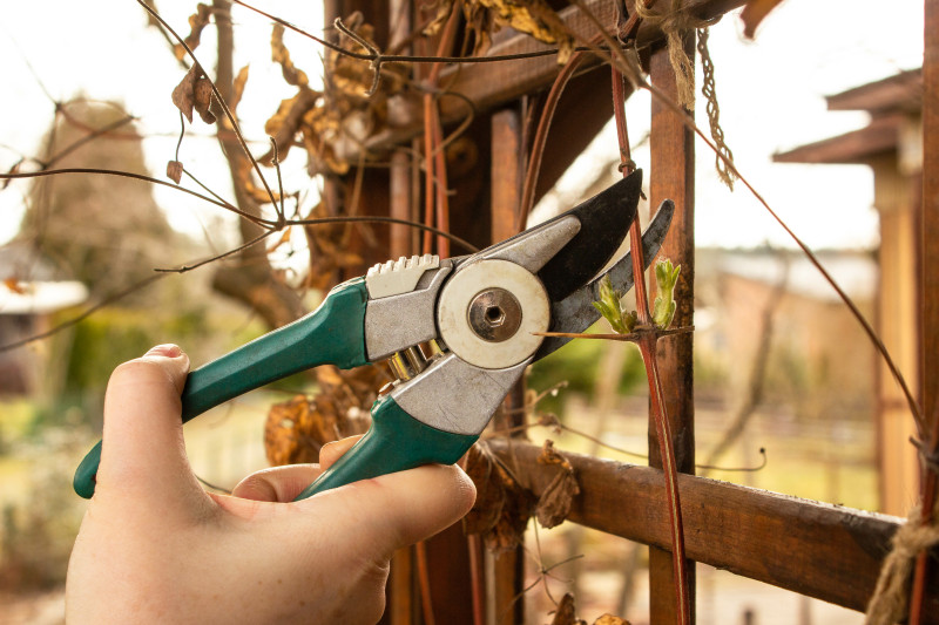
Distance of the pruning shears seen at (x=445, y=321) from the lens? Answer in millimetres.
I'd estimate 315 millimetres.
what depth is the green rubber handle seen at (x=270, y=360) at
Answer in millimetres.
Roughly 308 millimetres.
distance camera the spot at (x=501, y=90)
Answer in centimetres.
42.6 centimetres from the camera.
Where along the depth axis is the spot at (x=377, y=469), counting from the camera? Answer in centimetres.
I'd estimate 31.1 centimetres.
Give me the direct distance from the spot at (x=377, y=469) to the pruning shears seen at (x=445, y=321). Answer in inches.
About 2.0 inches, straight-line.
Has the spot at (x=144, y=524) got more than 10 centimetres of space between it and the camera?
Yes.
